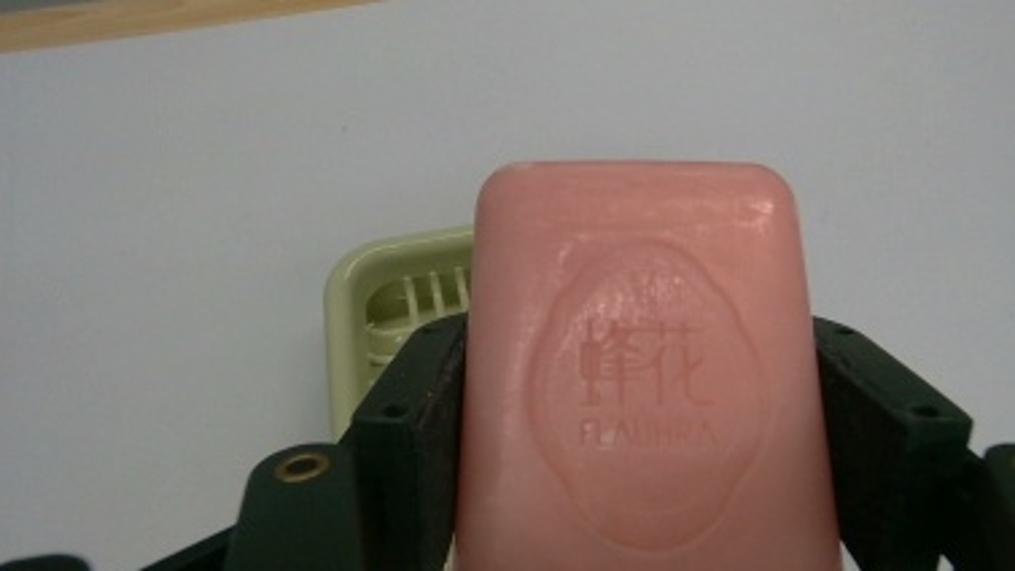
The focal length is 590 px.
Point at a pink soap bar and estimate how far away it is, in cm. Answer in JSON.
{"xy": [650, 526], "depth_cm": 7.3}
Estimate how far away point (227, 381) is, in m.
0.199
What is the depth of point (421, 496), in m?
0.070
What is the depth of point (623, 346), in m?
0.079
